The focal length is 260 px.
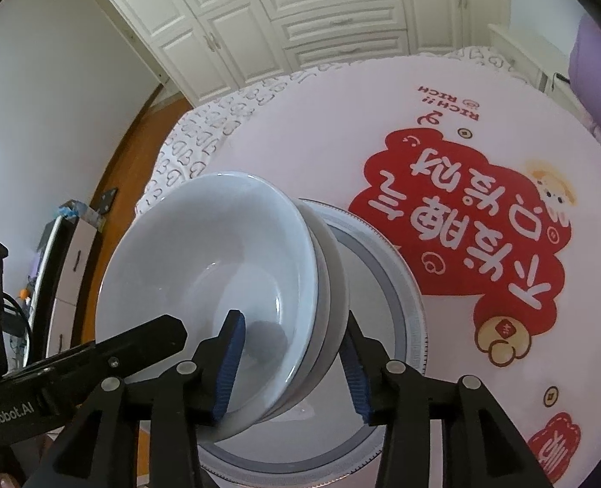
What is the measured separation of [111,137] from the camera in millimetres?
1998

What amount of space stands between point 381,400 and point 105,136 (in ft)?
9.505

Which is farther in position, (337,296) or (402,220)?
(402,220)

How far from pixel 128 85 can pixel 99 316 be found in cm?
325.2

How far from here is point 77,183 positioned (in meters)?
1.648

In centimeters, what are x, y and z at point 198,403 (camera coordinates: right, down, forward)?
(-2.9, 4.6, 6.2)

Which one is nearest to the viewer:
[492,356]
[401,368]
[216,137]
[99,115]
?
[401,368]

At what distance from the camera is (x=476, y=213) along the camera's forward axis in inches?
7.26

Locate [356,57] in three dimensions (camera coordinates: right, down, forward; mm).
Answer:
(371, -1180, 1343)

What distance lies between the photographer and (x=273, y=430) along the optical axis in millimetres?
140

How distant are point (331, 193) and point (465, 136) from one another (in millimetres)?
159

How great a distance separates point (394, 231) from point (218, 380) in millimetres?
171

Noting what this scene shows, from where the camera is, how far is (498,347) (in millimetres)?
138

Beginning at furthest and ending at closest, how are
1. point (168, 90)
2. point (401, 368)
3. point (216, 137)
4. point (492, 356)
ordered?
point (168, 90), point (216, 137), point (492, 356), point (401, 368)

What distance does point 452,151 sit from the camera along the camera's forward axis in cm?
21.6

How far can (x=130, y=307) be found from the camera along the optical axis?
131mm

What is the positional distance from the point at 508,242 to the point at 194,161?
3.604ft

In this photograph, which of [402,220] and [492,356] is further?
[402,220]

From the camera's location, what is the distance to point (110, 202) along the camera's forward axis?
168.4 cm

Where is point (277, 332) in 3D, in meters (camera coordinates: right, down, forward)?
(-0.011, 0.042, 0.119)

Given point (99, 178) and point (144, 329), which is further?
point (99, 178)

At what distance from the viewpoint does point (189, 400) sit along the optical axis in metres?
0.062

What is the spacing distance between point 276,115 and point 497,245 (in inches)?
11.31
